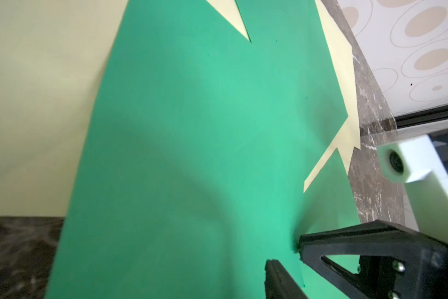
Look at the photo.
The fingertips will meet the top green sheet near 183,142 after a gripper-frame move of 2.0 centimetres left, 4.9 centimetres up and 4.3 centimetres forward.
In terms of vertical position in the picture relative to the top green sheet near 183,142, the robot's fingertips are further down.
